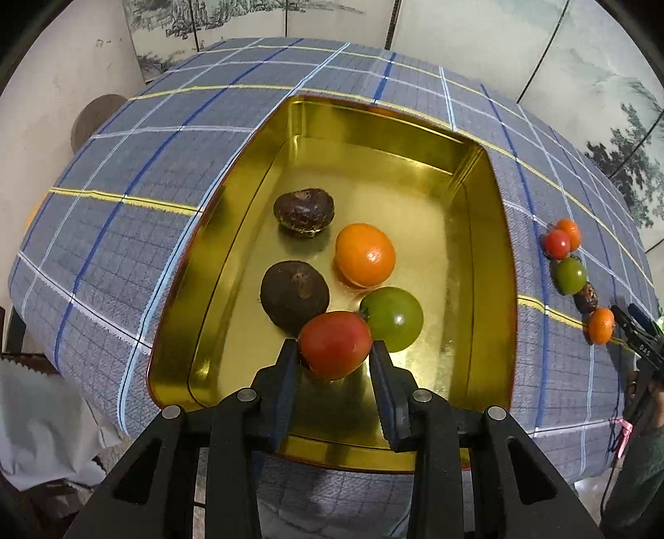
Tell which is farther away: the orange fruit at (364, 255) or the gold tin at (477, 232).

It would be the gold tin.

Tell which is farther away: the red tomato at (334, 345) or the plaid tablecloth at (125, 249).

It would be the plaid tablecloth.

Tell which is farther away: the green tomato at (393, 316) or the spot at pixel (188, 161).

It would be the spot at pixel (188, 161).

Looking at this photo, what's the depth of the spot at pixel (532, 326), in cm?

Around 16.3 centimetres.

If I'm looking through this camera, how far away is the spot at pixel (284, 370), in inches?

3.6 inches.

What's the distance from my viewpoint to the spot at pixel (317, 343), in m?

That's 0.104 metres.

